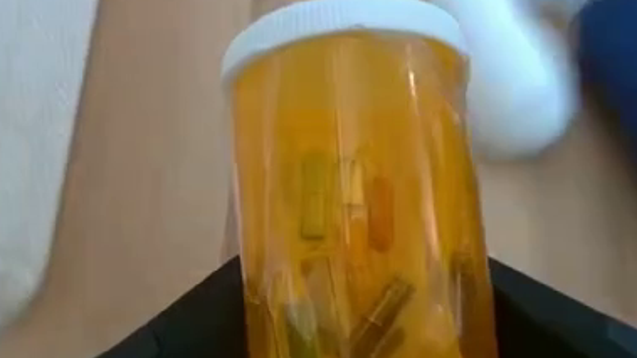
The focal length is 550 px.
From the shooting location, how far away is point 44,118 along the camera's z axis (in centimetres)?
14.6

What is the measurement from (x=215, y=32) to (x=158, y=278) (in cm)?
8.9

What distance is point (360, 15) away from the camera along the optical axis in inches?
3.33

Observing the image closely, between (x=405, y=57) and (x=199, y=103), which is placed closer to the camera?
(x=405, y=57)

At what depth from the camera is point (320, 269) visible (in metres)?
0.077

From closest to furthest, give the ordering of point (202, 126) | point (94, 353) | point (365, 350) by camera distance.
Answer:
1. point (365, 350)
2. point (94, 353)
3. point (202, 126)

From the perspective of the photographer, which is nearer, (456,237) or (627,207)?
(456,237)

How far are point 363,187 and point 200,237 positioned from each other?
0.305ft

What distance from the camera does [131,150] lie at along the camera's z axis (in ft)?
0.562

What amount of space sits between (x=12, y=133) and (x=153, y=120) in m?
0.054

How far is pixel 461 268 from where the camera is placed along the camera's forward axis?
80mm

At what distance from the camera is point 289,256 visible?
0.080 meters

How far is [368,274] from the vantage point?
0.250 ft

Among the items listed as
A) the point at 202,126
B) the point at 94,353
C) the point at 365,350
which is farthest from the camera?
the point at 202,126

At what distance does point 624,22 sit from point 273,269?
149 mm

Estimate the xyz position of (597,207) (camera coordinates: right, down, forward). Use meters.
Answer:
(0.086, 0.009, 0.170)

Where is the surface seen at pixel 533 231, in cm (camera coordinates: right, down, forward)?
(6.5, 1.6, 16.6)

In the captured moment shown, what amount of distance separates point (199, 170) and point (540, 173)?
108 millimetres

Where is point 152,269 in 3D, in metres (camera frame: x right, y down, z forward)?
(-0.048, 0.026, 0.156)

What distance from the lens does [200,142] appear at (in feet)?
0.570

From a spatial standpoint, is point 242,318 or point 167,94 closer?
point 242,318

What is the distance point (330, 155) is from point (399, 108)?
13 millimetres

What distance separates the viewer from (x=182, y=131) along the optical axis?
0.175 meters
